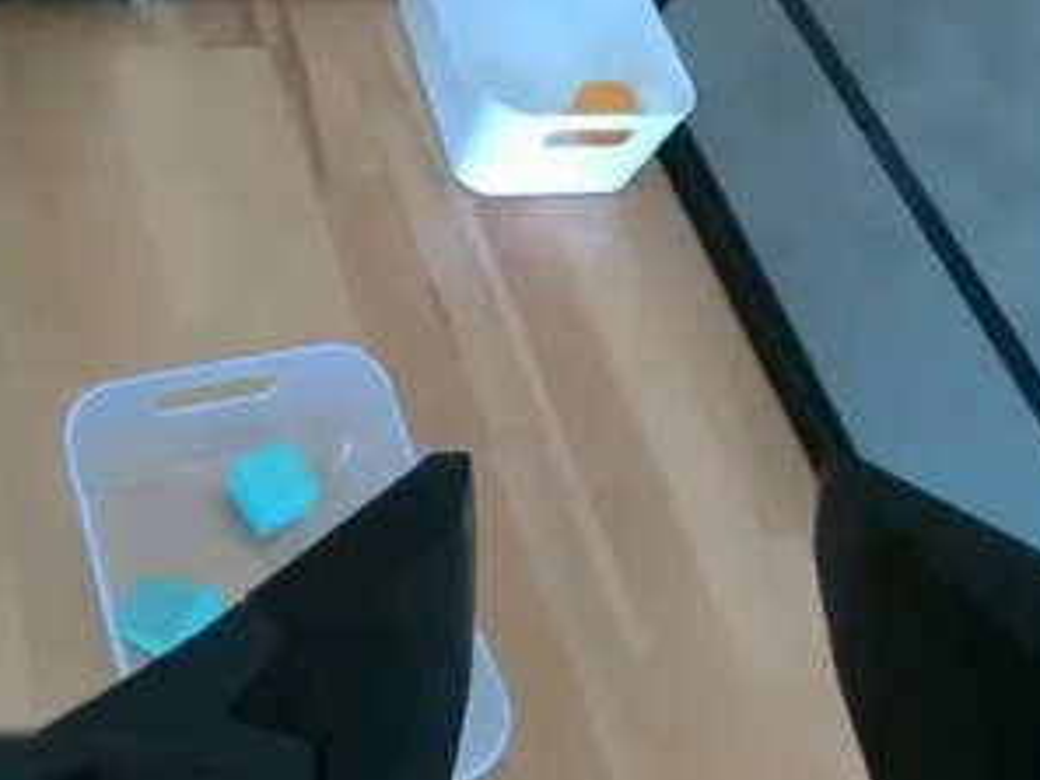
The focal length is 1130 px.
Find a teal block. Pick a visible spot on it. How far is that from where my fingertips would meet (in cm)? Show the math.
Where the fingertips would meet: pixel (637, 531), depth ≈ 10.9 cm
Teal block: pixel (173, 606), depth ≈ 49.0 cm
Forward = object depth − fingertip depth = 49.0 − 10.9 = 38.1 cm
Right of the fingertips ≈ -16.5 cm
Down from the fingertips ≈ 9.8 cm
Distance = √(forward² + right² + down²) = √(38.1² + (-16.5)² + 9.8²) = 42.7 cm
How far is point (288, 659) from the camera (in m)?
0.068
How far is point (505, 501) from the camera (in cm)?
59.1
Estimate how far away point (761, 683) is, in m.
0.586
